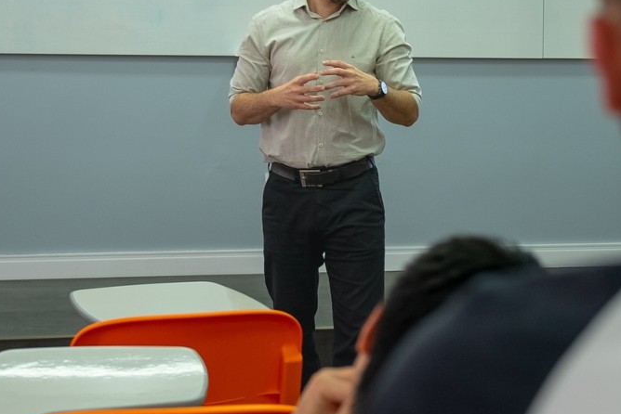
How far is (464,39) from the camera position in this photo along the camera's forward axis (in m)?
5.43

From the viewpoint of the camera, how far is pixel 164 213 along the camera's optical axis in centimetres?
545

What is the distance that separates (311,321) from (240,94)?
33.8 inches

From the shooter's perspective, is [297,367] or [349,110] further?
[349,110]

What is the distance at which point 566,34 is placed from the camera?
5475 millimetres

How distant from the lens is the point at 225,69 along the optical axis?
5.35 meters

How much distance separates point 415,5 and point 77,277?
2.18m

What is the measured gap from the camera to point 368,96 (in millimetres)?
3622

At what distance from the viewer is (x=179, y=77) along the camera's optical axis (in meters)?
5.34

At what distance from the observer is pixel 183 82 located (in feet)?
17.5

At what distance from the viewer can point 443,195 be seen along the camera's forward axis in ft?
18.4

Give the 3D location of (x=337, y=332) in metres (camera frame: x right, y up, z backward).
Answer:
(0.10, -0.45, -3.79)

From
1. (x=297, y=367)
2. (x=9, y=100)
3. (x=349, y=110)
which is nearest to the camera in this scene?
(x=297, y=367)

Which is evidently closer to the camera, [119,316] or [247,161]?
[119,316]

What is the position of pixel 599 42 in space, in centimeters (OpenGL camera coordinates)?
(17, 10, -60)

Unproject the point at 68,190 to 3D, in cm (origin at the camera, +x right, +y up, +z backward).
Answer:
(-120, 8, -538)

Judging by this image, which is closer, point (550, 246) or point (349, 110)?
point (349, 110)

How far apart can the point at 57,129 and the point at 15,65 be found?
37 cm

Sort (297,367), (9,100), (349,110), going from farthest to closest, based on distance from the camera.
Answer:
1. (9,100)
2. (349,110)
3. (297,367)

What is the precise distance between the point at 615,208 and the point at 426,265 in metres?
5.01

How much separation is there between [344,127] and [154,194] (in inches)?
77.0

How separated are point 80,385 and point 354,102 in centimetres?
198

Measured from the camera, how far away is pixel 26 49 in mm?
5201
